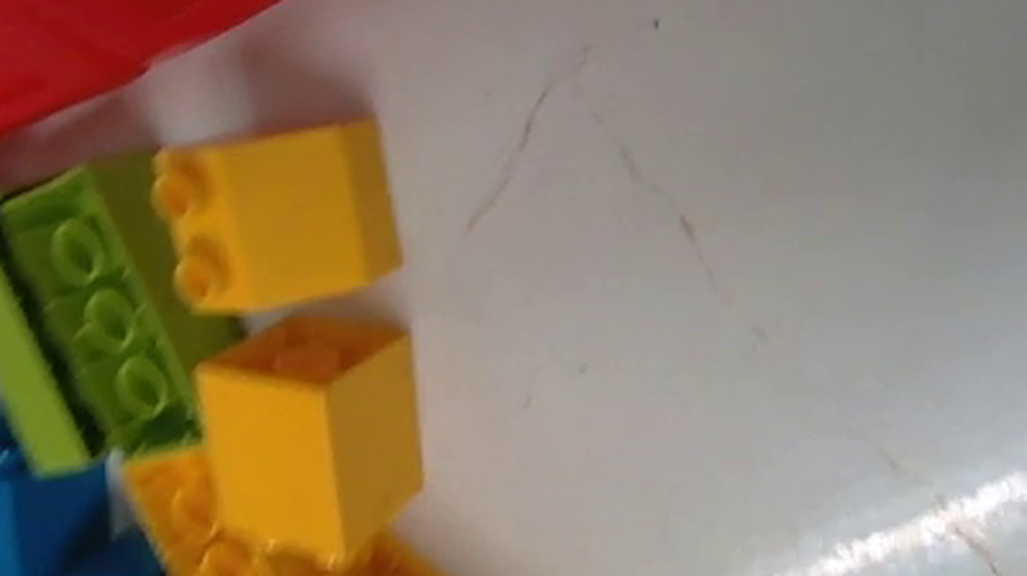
For the blue brick at (11, 526) to be deleted by the crop, which half of the frame should be trimmed off, left or right?
Answer:
left
If I put my fingers on the left side of the yellow-orange lego at (280, 218), from the camera's view, are they between the yellow-orange lego at (280, 218) and the blue brick at (11, 526)?
Answer:
yes
